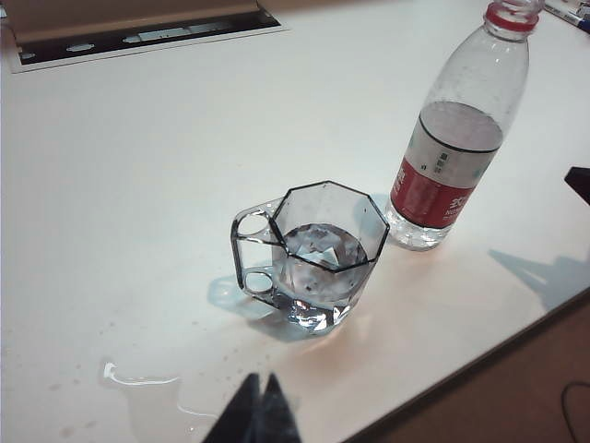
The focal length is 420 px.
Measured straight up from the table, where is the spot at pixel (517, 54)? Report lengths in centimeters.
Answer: Around 19.4 centimeters.
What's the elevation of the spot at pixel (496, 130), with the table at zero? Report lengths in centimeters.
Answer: Around 14.5 centimeters.
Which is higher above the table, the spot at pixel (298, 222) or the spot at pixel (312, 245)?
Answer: The spot at pixel (298, 222).
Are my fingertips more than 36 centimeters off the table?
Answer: Nope.
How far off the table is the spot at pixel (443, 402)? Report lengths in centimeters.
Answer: Around 0.0 centimeters.
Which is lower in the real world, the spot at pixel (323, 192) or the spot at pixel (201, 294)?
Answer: The spot at pixel (201, 294).
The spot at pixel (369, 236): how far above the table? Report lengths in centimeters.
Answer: Around 8.2 centimeters.
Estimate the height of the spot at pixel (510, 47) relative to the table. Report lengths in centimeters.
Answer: Around 19.6 centimeters.
